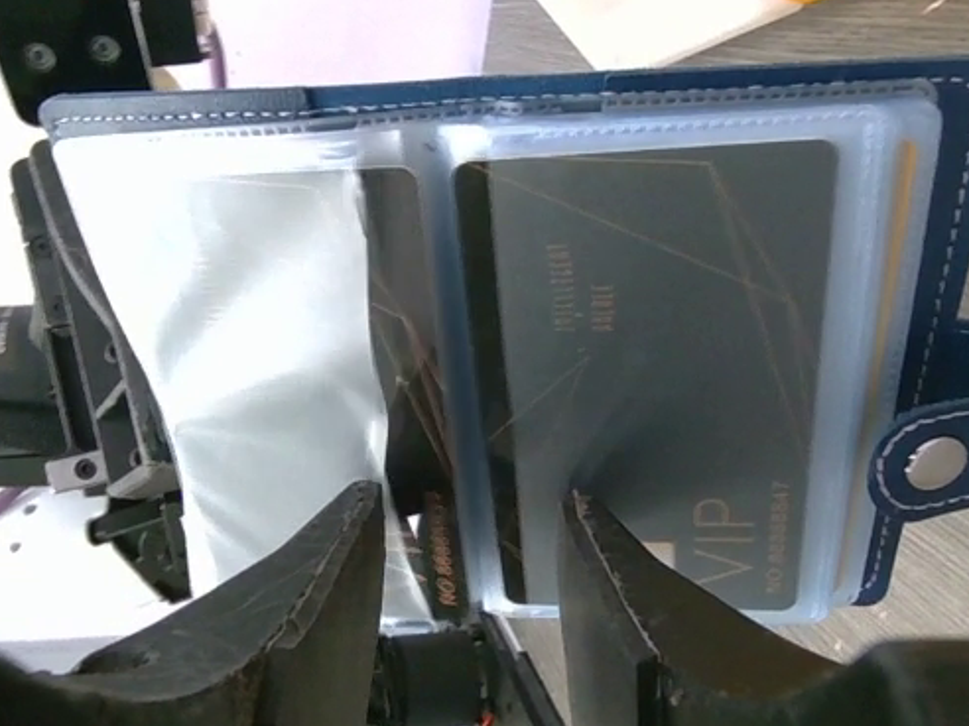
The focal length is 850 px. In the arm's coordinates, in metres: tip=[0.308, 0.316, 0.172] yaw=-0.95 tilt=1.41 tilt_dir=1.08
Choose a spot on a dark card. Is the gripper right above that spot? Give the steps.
Dark card: at (646, 254)
Going straight down, the gripper lands at: (469, 496)
Gap right in the picture ~ 0.041 m
Gap up in the picture ~ 0.032 m
Picture right, in the arm's axes = (cos(yaw), sin(yaw)) = (cos(-0.95), sin(-0.95)) = (0.582, -0.813)
Picture up, in the arm's axes = (-sin(yaw), cos(yaw)) = (0.813, 0.582)
Move = gap right * picture right + gap up * picture up = 0.041 * (0.582, -0.813) + 0.032 * (0.813, 0.582) = (0.050, -0.015) m
Target = tip + move = (0.308, 0.316) + (0.050, -0.015) = (0.358, 0.301) m
Distance to move = sqrt(0.050**2 + (-0.015)**2) = 0.052 m
Lined up (within 0.02 m)? 0.052 >= 0.02, so no
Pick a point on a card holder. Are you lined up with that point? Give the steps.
Card holder: at (960, 431)
Going straight down, the gripper lands at: (469, 496)
Gap right in the picture ~ 0.056 m
Gap up in the picture ~ 0.006 m
Picture right, in the arm's axes = (cos(yaw), sin(yaw)) = (cos(-0.95), sin(-0.95)) = (0.582, -0.813)
Picture up, in the arm's axes = (-sin(yaw), cos(yaw)) = (0.813, 0.582)
Move = gap right * picture right + gap up * picture up = 0.056 * (0.582, -0.813) + 0.006 * (0.813, 0.582) = (0.037, -0.042) m
Target = tip + move = (0.308, 0.316) + (0.037, -0.042) = (0.345, 0.274) m
Distance to move = sqrt(0.037**2 + (-0.042)**2) = 0.056 m
Lined up (within 0.02 m)? 0.056 >= 0.02, so no
